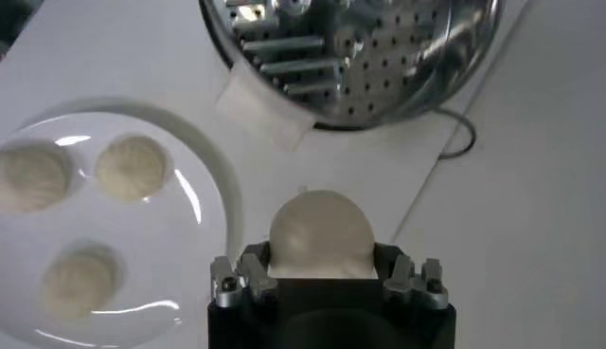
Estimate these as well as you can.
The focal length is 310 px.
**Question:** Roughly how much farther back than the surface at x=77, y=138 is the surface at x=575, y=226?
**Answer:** Roughly 24.8 cm.

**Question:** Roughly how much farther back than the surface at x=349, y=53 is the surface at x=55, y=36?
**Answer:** Roughly 6.0 cm.

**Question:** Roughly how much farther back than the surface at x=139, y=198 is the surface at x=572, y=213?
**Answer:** Roughly 21.2 cm.

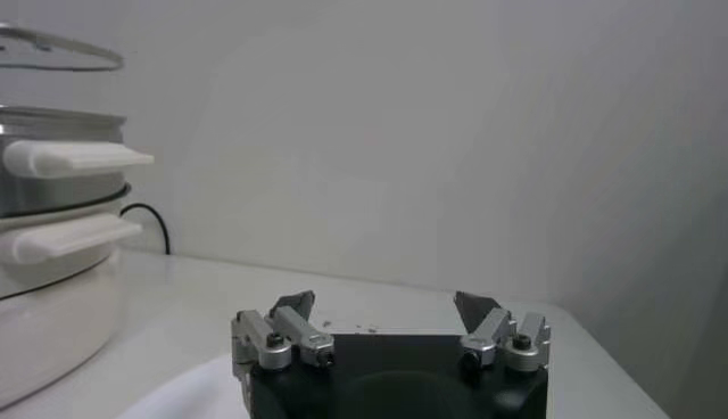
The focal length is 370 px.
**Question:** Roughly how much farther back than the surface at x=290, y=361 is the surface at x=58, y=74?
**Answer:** Roughly 44.8 cm.

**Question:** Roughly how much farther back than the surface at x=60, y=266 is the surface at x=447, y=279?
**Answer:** Roughly 28.8 cm.

